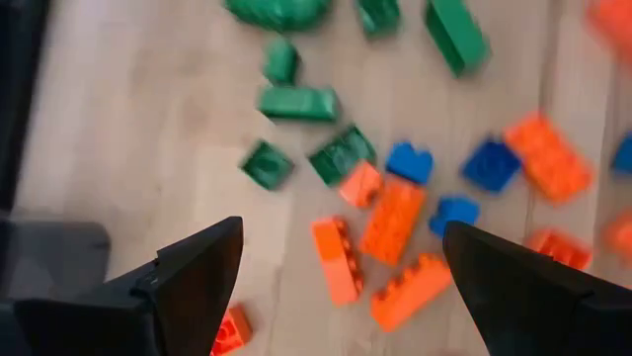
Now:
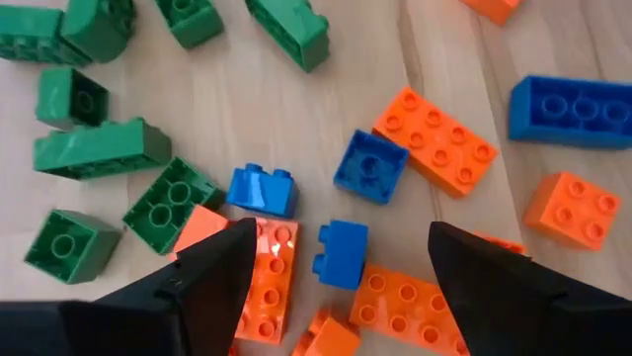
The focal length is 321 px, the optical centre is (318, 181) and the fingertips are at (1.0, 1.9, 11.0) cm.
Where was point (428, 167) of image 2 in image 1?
[535, 176]
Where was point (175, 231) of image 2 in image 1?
[339, 174]
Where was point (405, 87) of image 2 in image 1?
[535, 114]
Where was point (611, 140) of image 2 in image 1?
out of view
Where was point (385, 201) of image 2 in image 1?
[496, 192]
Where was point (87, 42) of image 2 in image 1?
[303, 23]
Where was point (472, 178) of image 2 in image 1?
[568, 192]
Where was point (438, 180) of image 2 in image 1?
[540, 186]
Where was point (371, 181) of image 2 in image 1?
[489, 175]
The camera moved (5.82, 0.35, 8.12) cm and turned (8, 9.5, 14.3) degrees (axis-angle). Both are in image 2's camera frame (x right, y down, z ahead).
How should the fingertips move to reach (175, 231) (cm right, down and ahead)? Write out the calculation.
Match in image 1: (339, 174)
Lens distortion: small
Corrected for the turn = (339, 174) rotated by (-8, -9.5, -14.3) degrees = (289, 220)
Parallax in x = 289 - 175 = 114 px
Pixels from centre = 289 - 318 = -29 px
Depth = (focal length * move right - pixels from centre * move ahead) / parallax = (321 * 5.82 - (-29) * 8.12) / 114 = (1868.22 - (-235.48)) / 114 = 2103.7 / 114 = 18.5 cm
Right of the camera = (x - centre x) * depth / focal length = (175 - 318) * 18.5 / 321 = -8.2 cm
Down from the camera = (y - centre y) * depth / focal length = (231 - 181) * 18.5 / 321 = 2.9 cm
Offset = (right, down, depth) - fingertips = (-8.2, 2.9, 18.5) - (1.0, 1.9, 11.0) = (-9.2, 1.0, 7.5) cm
Between the fingers? no
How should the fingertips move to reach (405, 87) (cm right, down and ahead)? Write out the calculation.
Match in image 1: (535, 114)
Lens distortion: too large to triangulate
Depth by eye ≈ 18.9 cm
Right of the camera = (x - centre x) * depth / focal length = (405 - 318) * 18.9 / 321 = 5.1 cm
Down from the camera = (y - centre y) * depth / focal length = (87 - 181) * 18.9 / 321 = -5.5 cm
Offset = (right, down, depth) - fingertips = (5.1, -5.5, 18.9) - (1.0, 1.9, 11.0) = (4.1, -7.4, 7.9) cm
Between the fingers? no
